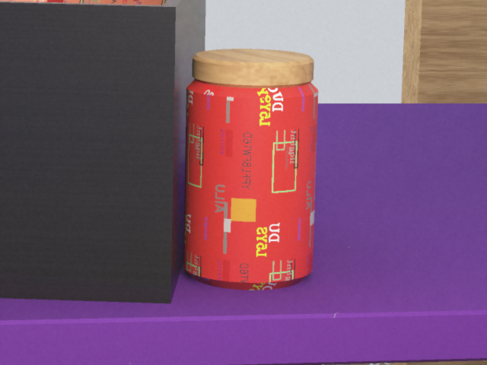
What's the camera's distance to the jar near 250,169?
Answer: 1065 millimetres
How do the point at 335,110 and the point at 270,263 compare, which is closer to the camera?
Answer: The point at 270,263
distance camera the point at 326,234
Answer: 1241 millimetres
